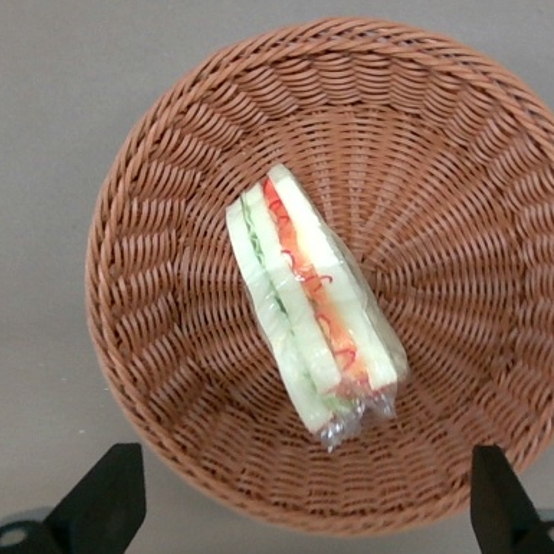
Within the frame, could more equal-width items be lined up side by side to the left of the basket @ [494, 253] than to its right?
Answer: yes
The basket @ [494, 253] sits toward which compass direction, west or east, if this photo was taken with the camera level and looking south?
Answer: west
